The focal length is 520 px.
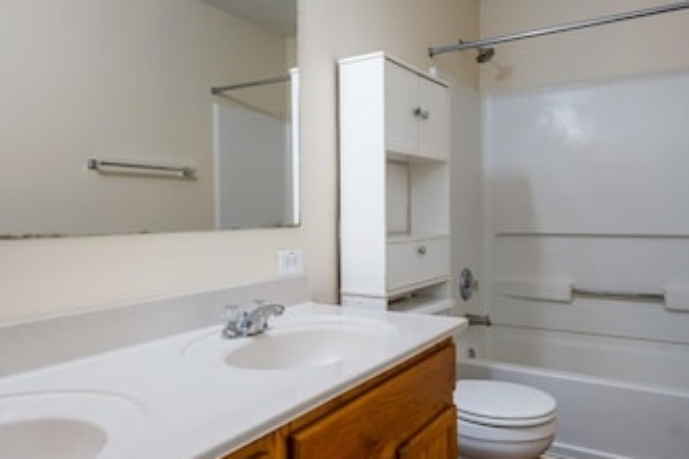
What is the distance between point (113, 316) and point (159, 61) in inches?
24.0

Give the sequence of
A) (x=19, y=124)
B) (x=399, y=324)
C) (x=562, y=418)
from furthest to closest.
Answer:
(x=562, y=418)
(x=399, y=324)
(x=19, y=124)

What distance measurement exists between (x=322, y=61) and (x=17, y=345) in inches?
48.3

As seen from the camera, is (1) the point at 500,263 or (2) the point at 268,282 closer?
(2) the point at 268,282

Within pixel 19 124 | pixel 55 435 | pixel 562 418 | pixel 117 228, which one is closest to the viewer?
pixel 55 435

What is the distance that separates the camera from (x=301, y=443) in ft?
2.75

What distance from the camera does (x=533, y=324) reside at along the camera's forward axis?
9.80 ft

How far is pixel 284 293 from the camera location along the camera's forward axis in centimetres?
155

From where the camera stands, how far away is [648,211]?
2.67 metres

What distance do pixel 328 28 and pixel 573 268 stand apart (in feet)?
6.43

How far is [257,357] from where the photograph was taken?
1242 mm

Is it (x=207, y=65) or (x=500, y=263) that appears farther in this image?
(x=500, y=263)

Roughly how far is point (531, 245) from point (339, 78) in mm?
1733

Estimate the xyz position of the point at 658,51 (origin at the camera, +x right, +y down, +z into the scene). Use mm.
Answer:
(1645, -943, 2646)

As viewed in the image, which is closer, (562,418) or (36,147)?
(36,147)

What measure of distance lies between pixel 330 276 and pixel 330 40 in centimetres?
83

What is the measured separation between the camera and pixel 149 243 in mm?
1234

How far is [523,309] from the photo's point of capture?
3.01m

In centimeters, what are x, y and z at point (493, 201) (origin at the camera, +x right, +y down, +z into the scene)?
(89, -18, 308)

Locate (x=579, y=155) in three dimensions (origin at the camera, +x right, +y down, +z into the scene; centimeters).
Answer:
(130, -42, 283)

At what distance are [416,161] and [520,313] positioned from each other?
1.33 metres

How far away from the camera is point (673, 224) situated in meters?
2.62

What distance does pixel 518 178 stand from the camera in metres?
3.00
